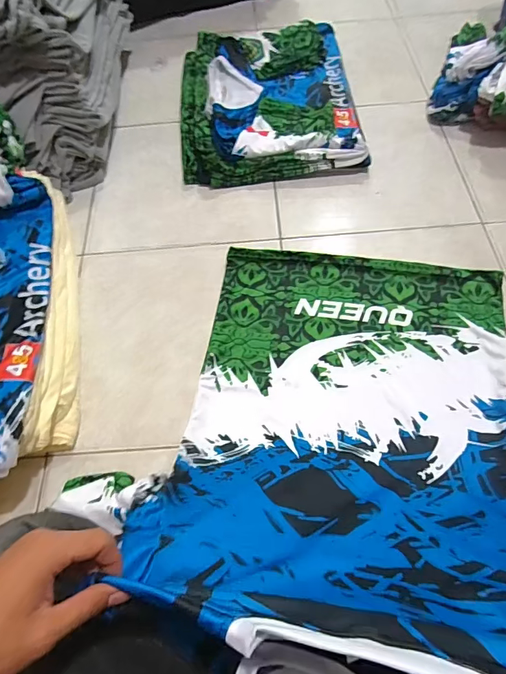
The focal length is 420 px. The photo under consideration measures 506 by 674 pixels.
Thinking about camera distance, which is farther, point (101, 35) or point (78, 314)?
point (101, 35)

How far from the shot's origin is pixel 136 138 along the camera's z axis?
0.959m

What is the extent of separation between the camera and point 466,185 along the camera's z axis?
855 mm

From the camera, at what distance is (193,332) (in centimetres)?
73.3

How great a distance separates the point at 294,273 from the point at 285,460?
1.131 ft

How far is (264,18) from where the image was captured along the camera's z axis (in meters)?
1.165

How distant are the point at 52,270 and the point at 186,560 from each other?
1.705ft

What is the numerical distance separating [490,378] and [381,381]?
167mm

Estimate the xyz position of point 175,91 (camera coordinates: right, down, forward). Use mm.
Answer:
(-203, -640, 1084)

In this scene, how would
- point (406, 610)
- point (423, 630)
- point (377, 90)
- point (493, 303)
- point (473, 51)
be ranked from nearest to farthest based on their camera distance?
point (423, 630)
point (406, 610)
point (493, 303)
point (473, 51)
point (377, 90)

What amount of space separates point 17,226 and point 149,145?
1.283 feet

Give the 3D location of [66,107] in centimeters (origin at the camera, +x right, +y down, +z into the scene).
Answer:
(-35.1, -43.1, 78.1)

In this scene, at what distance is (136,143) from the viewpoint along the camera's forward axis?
95.4 centimetres

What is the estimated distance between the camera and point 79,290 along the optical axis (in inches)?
30.36

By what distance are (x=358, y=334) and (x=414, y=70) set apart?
74.8 cm

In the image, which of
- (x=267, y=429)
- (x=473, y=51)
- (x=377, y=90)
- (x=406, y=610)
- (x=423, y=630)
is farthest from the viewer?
(x=377, y=90)

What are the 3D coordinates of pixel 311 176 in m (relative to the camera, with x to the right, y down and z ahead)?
(0.124, -0.340, 0.882)

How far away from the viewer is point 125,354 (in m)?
0.719

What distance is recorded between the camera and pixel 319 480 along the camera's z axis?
0.565 m

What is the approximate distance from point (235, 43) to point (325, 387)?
0.898 meters

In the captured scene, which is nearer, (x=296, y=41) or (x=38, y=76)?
(x=38, y=76)

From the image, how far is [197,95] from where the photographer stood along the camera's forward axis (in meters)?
0.984

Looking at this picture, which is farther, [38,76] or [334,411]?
[38,76]
